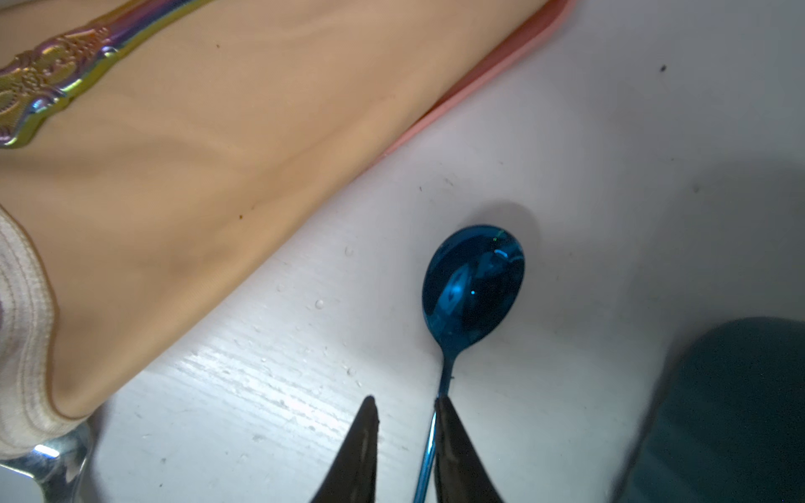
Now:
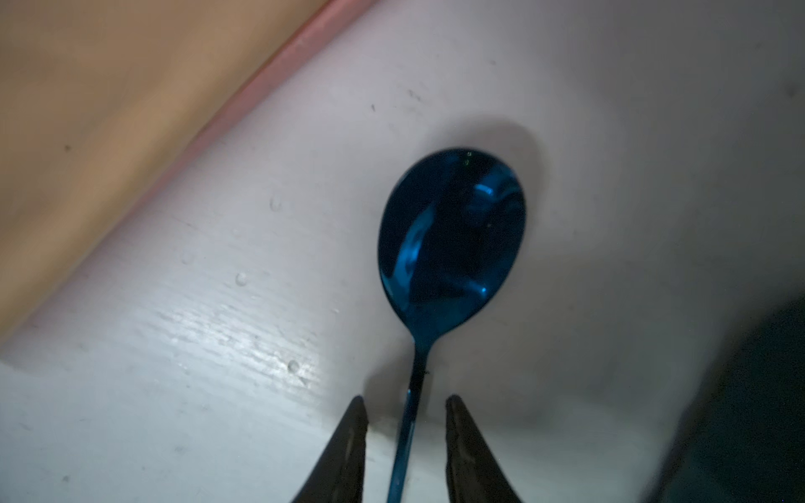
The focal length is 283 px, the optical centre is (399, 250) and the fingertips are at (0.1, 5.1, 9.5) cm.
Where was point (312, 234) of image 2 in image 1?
[373, 274]
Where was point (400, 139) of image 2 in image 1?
[437, 210]
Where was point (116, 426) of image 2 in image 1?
[209, 417]
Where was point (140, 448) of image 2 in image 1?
[226, 435]
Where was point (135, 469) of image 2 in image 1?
[219, 453]
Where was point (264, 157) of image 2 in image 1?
[344, 219]
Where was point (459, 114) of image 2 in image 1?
[480, 196]
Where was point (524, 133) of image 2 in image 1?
[524, 210]
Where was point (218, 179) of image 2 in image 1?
[310, 233]
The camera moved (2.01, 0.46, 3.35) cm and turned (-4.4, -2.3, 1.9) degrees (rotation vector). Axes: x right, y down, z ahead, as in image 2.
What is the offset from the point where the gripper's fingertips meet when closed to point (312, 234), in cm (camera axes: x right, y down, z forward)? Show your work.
Same point in image 1: (373, 274)
Lens distortion: small
Without the rotation = (373, 274) rotated by (4.4, 2.3, -1.9) degrees = (385, 253)
Shift in x = 385 - 312 = 73 px
Pixels from centre = 385 - 399 = -14 px
Depth = (focal length · move right - pixels from centre · move ahead) / shift = (283 · 2.01 - (-14) · 3.35) / 73 = (568.83 - (-46.9)) / 73 = 615.73 / 73 = 8.4 cm
Right of the camera = (x - centre x) · depth / focal length = (312 - 399) · 8.4 / 283 = -2.6 cm
Down from the camera = (y - centre y) · depth / focal length = (234 - 250) · 8.4 / 283 = -0.5 cm
Offset = (right, down, depth) - fingertips = (-2.6, -0.5, 8.4) - (0.1, 5.1, 9.5) = (-2.7, -5.6, -1.1) cm
Between the fingers? no
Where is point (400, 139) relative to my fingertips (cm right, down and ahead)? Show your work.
Same point in image 1: (437, 210)
Lens distortion: small
Without the rotation = (437, 210) rotated by (4.4, 2.3, -1.9) degrees = (448, 186)
Shift in x = 448 - 400 = 48 px
Pixels from centre = 448 - 399 = 49 px
Depth = (focal length · move right - pixels from centre · move ahead) / shift = (283 · 2.01 - 49 · 3.35) / 48 = (568.83 - 164.15) / 48 = 404.68 / 48 = 8.4 cm
Right of the camera ≈ 0.0 cm
Down from the camera ≈ -3.1 cm
Offset = (right, down, depth) - fingertips = (0.0, -3.1, 8.4) - (0.1, 5.1, 9.5) = (-0.1, -8.2, -1.1) cm
Between the fingers? no
